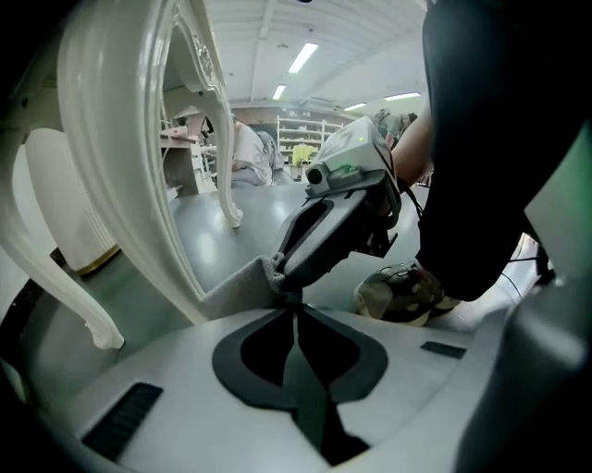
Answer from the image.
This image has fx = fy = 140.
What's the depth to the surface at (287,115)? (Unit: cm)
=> 419.7 cm
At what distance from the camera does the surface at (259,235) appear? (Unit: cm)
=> 38.0 cm
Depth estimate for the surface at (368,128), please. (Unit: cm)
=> 10.5 cm
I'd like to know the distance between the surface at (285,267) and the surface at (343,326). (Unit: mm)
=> 52 mm
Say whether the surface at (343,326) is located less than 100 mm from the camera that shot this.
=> yes
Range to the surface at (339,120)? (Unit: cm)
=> 440.5 cm
